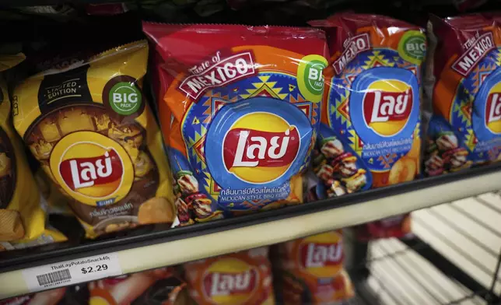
How wide is the lay's logo seen at (92, 168) from the gripper's point of view (centimetres)? A rough figure will do.
Answer: 9 centimeters
I need the width of the black and yellow chip bag seen at (99, 139). [centimetres] A rough figure will do.
Answer: 12 centimeters
Need the price tag label seen at (71, 271)'s length. [centimetres] A rough figure will do.
Answer: 9 centimeters
